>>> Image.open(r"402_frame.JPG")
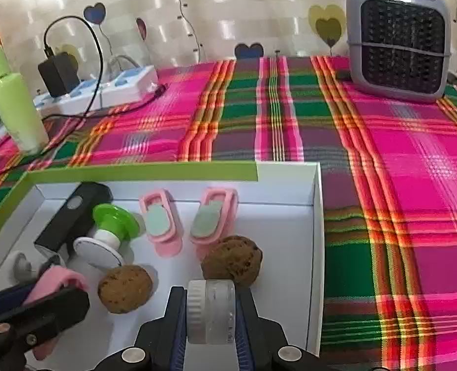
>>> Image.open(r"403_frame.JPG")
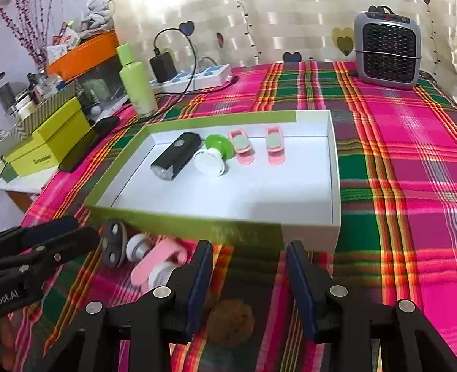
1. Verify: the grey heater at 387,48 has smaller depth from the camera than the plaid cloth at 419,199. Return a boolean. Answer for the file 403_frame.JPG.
False
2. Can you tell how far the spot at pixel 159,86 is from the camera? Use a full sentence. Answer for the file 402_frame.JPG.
The spot at pixel 159,86 lies at roughly 38.7cm from the camera.
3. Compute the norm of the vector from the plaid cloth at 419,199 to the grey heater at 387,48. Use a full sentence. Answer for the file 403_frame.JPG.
The straight-line distance between the plaid cloth at 419,199 and the grey heater at 387,48 is 26.6cm.
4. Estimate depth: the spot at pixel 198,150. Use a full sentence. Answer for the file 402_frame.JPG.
The spot at pixel 198,150 sits 26.0cm from the camera.
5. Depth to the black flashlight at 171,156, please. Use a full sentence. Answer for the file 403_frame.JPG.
The camera is separated from the black flashlight at 171,156 by 25.2cm.
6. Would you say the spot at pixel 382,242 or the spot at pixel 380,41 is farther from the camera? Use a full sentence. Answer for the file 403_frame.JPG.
Of the pair the spot at pixel 382,242 and the spot at pixel 380,41, the one farther out is the spot at pixel 380,41.
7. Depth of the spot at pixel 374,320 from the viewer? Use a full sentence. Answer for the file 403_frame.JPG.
The spot at pixel 374,320 is at a depth of 5.8cm.
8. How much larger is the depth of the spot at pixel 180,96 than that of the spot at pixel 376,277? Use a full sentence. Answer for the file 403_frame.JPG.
The distance from the camera to the spot at pixel 180,96 minus the distance to the spot at pixel 376,277 comes out to 30.2cm.
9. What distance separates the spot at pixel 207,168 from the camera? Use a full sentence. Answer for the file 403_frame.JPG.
From the look of it, the spot at pixel 207,168 is 23.7cm from the camera.
